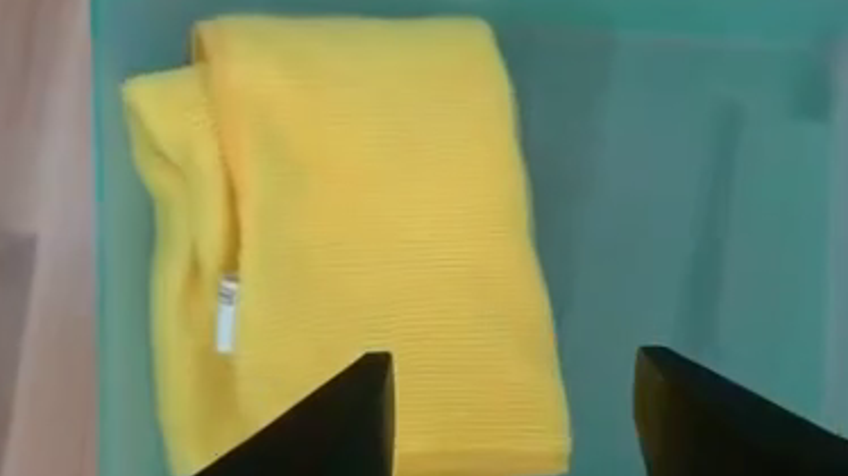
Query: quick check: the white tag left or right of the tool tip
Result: I'd say left.
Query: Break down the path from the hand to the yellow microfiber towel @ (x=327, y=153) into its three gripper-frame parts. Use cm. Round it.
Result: Estimate: 4 centimetres to the left, 1 centimetre up and 9 centimetres forward.
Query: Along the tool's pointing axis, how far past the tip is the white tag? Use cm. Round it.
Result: Around 8 centimetres forward.
